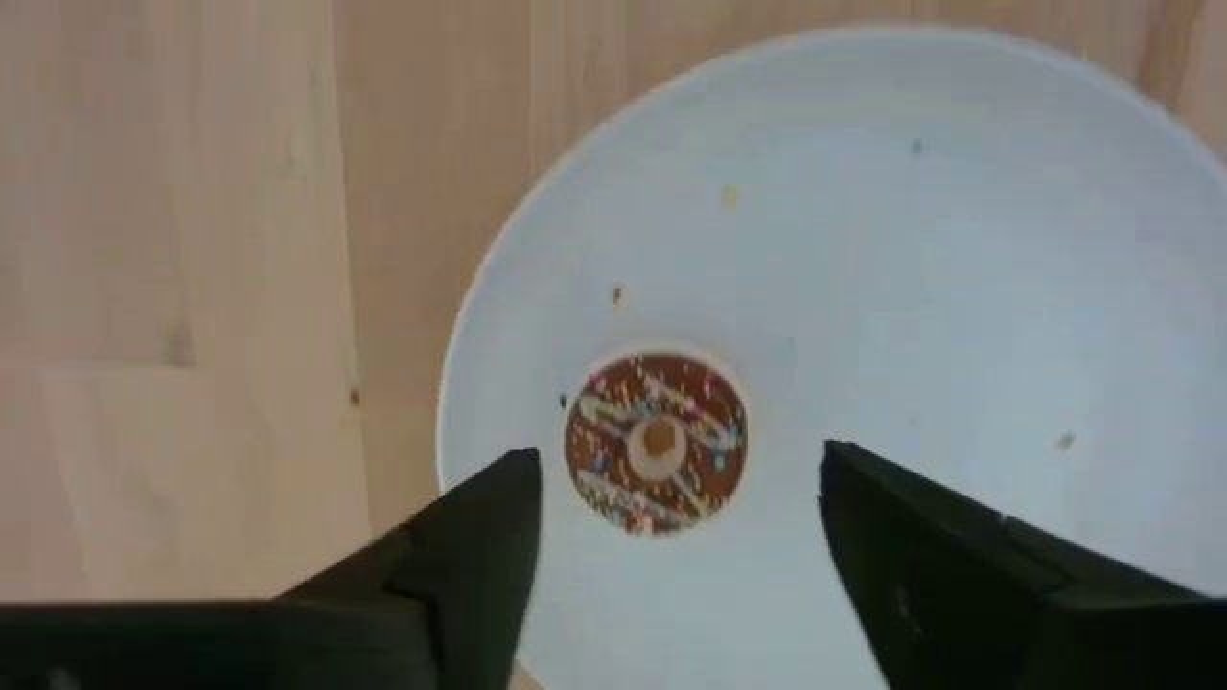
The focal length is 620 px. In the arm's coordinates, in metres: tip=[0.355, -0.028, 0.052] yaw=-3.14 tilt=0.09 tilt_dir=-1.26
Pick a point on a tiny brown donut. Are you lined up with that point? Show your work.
Tiny brown donut: pixel (654, 439)
Where the gripper would land: (667, 394)
Error right in the picture ≈ -0.003 m
Error up in the picture ≈ -0.012 m
Picture right, in the arm's axes = (cos(yaw), sin(yaw)) = (cos(-3.14), sin(-3.14)) = (-1.000, -0.002)
Picture up, in the arm's axes = (-sin(yaw), cos(yaw)) = (0.002, -1.000)
Move = error right × picture right + error up × picture up = -0.003 × (-1.000, -0.002) + (-0.012) × (0.002, -1.000) = (0.003, 0.012) m
New position = tip + move = (0.355, -0.028) + (0.003, 0.012) = (0.358, -0.016) m
Distance to move = √(0.003² + 0.012²) = 0.012 m
Lined up (within 0.02 m)? 0.012 < 0.02, so yes
